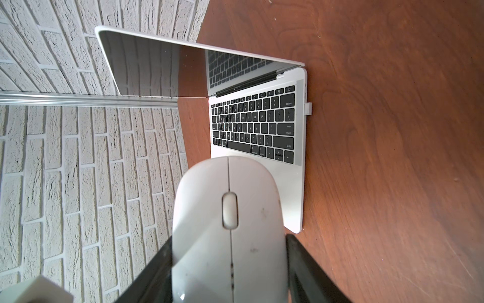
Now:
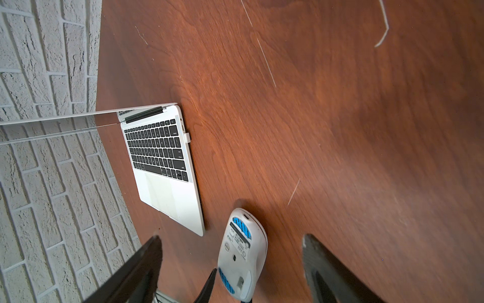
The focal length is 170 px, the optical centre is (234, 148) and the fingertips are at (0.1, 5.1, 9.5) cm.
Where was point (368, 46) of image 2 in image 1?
out of view
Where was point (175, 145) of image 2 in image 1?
[284, 118]
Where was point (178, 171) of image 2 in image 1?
[278, 150]
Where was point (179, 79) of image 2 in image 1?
[315, 34]
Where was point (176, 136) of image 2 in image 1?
[289, 107]
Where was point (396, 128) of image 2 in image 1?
out of view
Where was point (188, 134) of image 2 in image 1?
[311, 104]
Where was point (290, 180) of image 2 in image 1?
out of view
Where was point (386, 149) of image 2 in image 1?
out of view
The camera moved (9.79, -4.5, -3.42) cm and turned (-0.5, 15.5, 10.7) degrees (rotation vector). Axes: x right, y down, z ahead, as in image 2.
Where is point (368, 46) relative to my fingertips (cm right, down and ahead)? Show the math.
In image 1: out of view, so can't triangulate
Depth ≈ 11.1 cm
Right of the camera ≈ 8.9 cm
Down from the camera ≈ -6.2 cm
From the fingertips = (right, down, depth) - fingertips = (8.9, -6.2, 11.1) - (0.1, 5.1, 9.5) = (8.8, -11.3, 1.6) cm
Would the fingertips close on that exact spot? no
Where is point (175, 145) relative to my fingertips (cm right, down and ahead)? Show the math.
In image 1: (284, 118)
Lens distortion: small
With the camera's turn undone = (284, 118) rotated by (0.5, -15.5, -10.7) degrees = (231, 113)
Disparity in x = 231 - 175 = 56 px
Pixels from centre = 231 - 234 = -3 px
Depth = (focal length · move right - pixels from centre · move ahead) / disparity = (170 · 9.79 - (-3) · (-3.42)) / 56 = (1664.3 - 10.26) / 56 = 1654.04 / 56 = 29.5 cm
Right of the camera = (x - centre x) · depth / focal length = (175 - 234) · 29.5 / 170 = -10.2 cm
Down from the camera = (y - centre y) · depth / focal length = (145 - 148) · 29.5 / 170 = -0.5 cm
From the fingertips = (right, down, depth) - fingertips = (-10.2, -0.5, 29.5) - (0.1, 5.1, 9.5) = (-10.3, -5.6, 20.0) cm
Would the fingertips close on that exact spot? no
